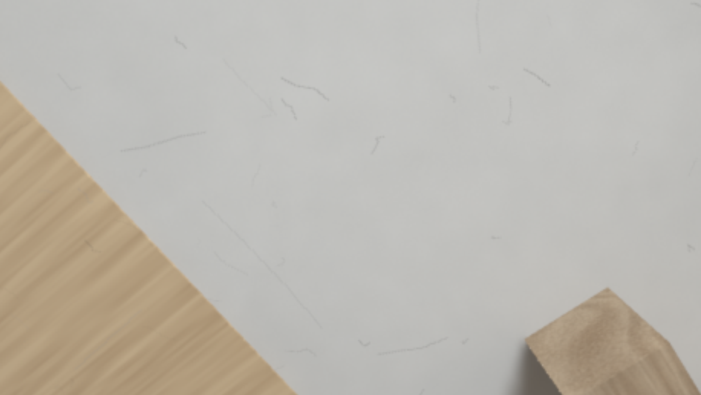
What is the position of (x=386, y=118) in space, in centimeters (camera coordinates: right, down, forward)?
(1.1, -2.5, 22.9)

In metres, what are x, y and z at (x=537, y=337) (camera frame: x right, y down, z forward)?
(0.064, 0.048, 0.249)

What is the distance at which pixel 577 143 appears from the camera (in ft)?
0.774

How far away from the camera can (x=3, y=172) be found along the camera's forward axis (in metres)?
0.221

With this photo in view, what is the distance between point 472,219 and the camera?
24.0 cm

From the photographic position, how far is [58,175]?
0.223 m

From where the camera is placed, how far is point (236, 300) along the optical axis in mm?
241

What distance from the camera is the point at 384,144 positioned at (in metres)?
0.231

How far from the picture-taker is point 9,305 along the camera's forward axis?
233 millimetres

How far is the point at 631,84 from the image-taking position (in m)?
0.232

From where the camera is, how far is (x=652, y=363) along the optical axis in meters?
0.211
